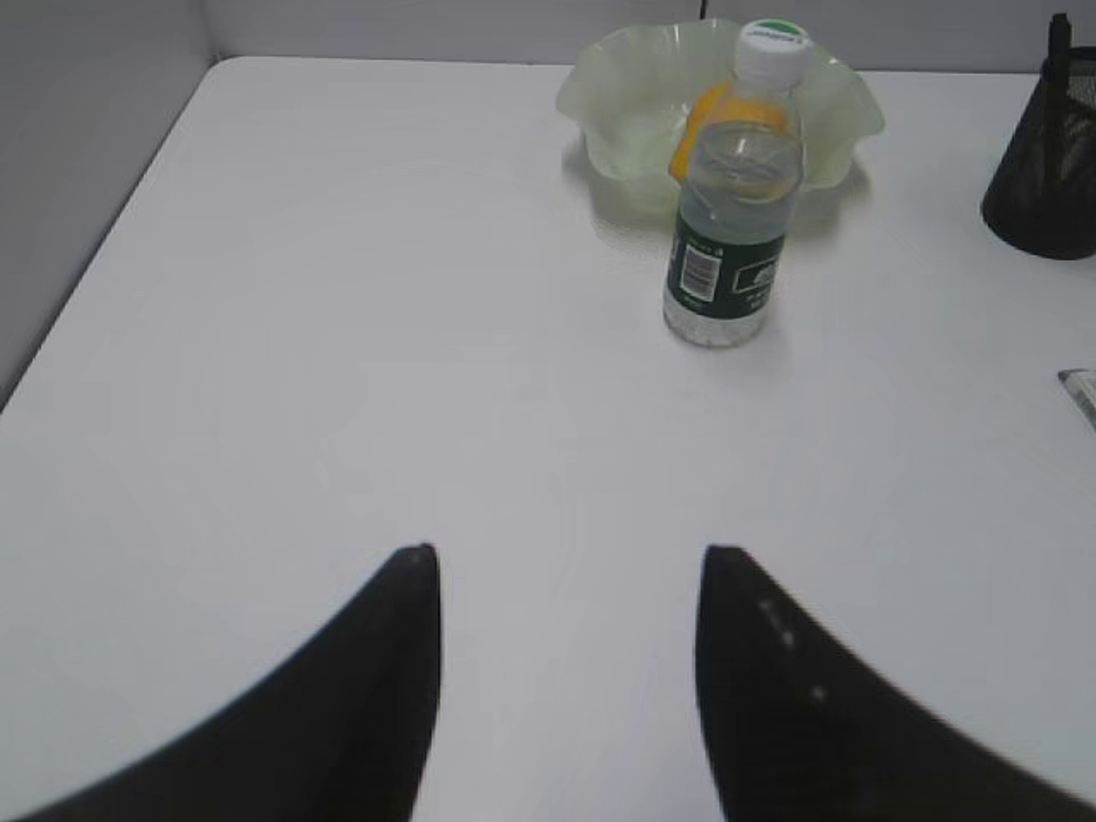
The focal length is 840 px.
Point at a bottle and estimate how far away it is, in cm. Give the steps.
Location: (740, 187)
Endpoints: (689, 168), (793, 196)
Apparent size = sqrt((793 - 689)^2 + (196 - 168)^2) = 108 px
Physical size: about 5.2 cm
Distance from the camera = focal length * physical size / apparent size = 840 * 5.2 / 108 = 40.4 cm
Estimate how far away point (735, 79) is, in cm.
39.4
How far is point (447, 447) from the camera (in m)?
0.430
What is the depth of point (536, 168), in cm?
59.5
